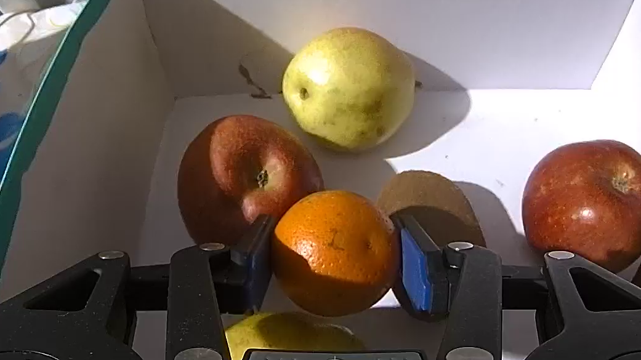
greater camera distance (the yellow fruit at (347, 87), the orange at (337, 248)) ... The yellow fruit.
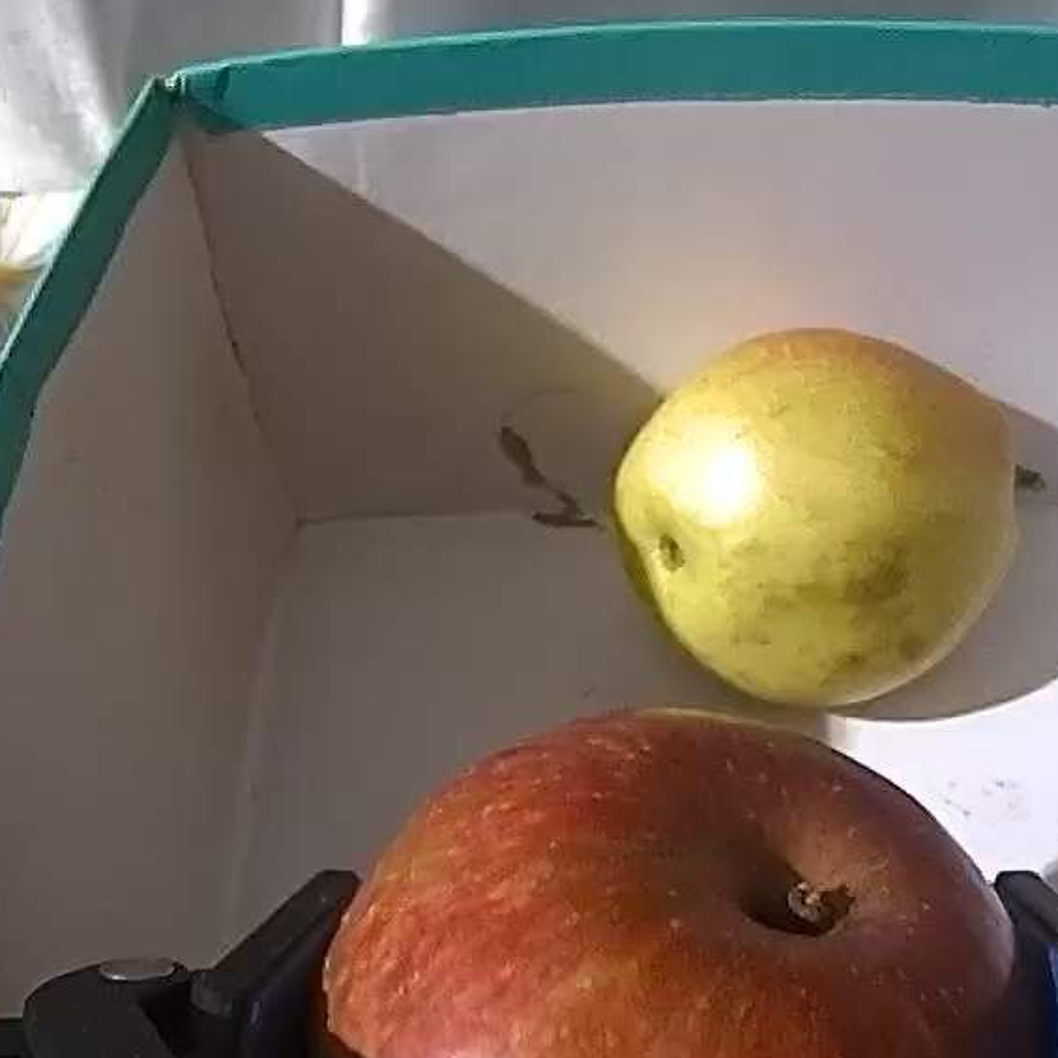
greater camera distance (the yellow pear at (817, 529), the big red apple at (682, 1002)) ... The yellow pear.
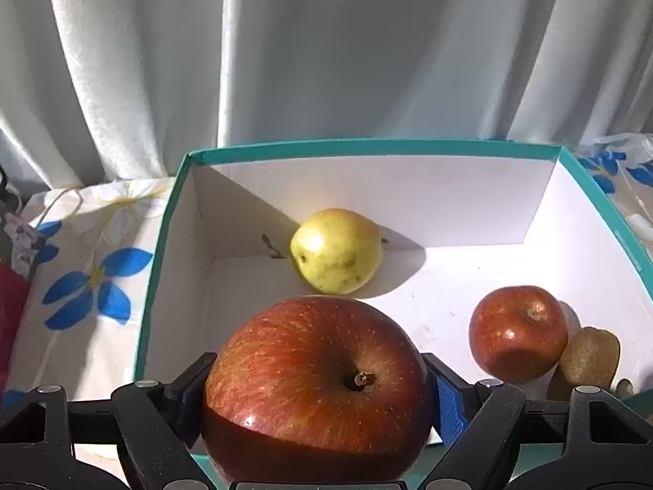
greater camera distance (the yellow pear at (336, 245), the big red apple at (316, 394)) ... The yellow pear.
